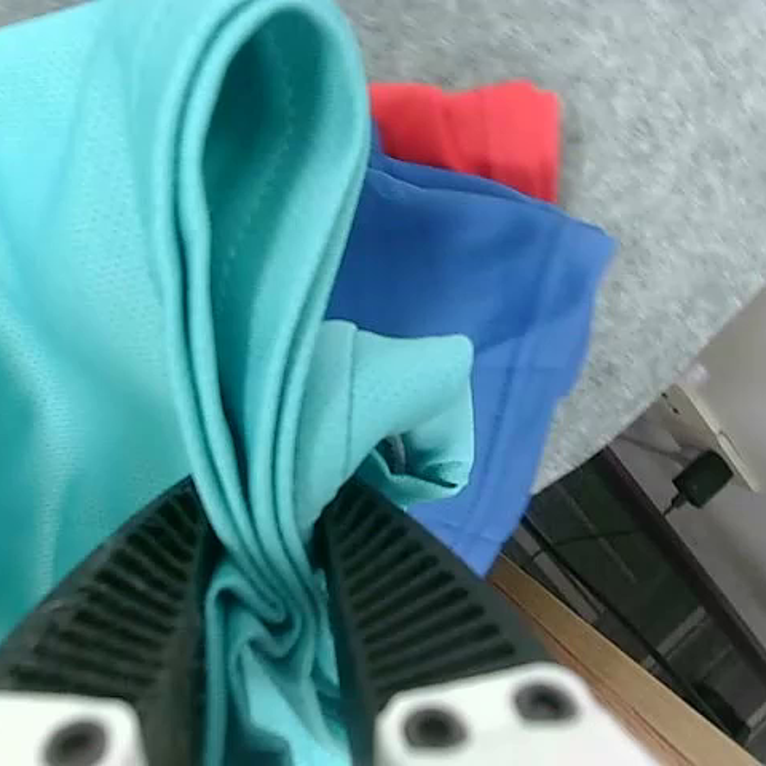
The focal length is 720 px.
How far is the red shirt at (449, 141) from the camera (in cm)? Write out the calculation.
True size ≈ 6.0 cm
Edge pixels: (380, 141), (559, 141)
Size in pixels = 559 − 380 = 179 px
Depth = focal length × true size ÷ size in pixels = 720 × 6.0 ÷ 179 = 24.1 cm
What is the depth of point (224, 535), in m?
0.11
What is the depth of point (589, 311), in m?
0.24
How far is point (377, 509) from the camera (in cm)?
11.2
